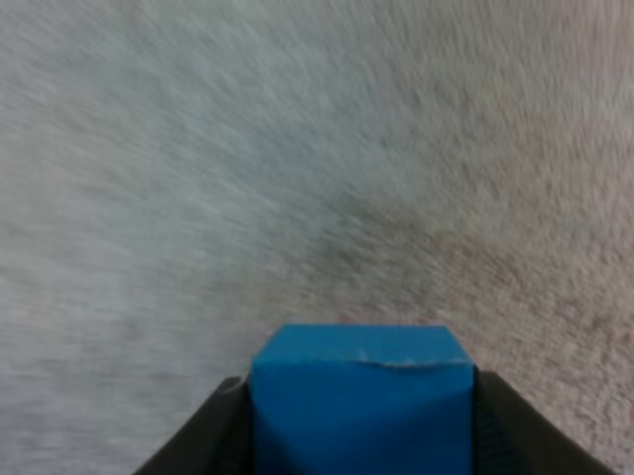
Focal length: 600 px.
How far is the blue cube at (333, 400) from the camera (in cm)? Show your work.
True size: about 3.7 cm
Endpoints: (253, 400), (471, 400)
Apparent size = 471 - 253 = 218 px
Distance from the camera = focal length * true size / apparent size = 600 * 3.7 / 218 = 10.2 cm
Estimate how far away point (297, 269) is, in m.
0.210
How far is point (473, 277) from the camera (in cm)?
20.8
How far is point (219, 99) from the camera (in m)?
0.209
